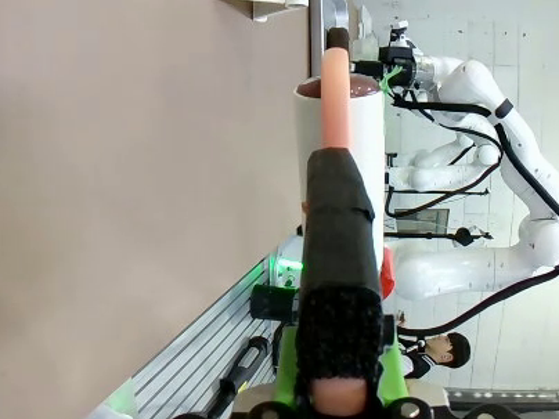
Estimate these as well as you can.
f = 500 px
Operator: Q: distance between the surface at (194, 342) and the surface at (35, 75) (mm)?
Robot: 622mm
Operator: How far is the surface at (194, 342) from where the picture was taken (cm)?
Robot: 82.0cm
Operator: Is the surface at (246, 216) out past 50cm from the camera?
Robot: yes
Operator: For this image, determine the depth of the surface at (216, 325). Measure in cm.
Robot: 91.9cm
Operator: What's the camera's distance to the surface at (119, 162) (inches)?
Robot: 14.7in
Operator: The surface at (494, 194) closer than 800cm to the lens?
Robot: yes
